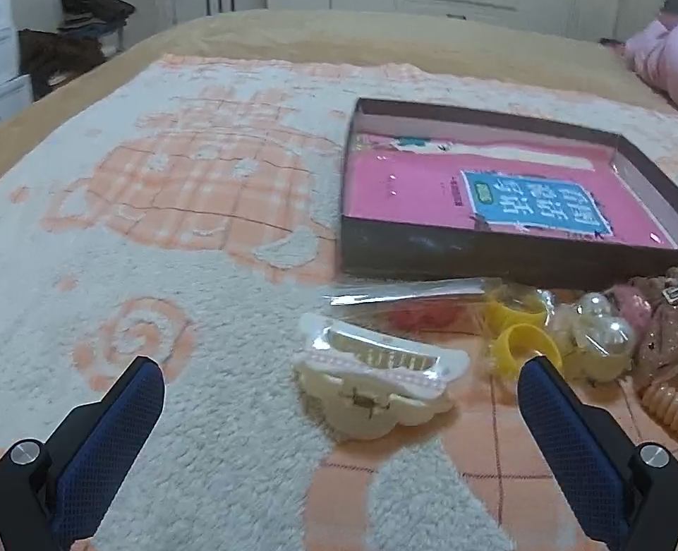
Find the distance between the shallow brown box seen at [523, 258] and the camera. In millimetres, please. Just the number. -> 242
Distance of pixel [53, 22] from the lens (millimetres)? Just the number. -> 1621
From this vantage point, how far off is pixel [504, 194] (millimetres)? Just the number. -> 336
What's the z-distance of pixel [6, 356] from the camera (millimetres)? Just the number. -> 186
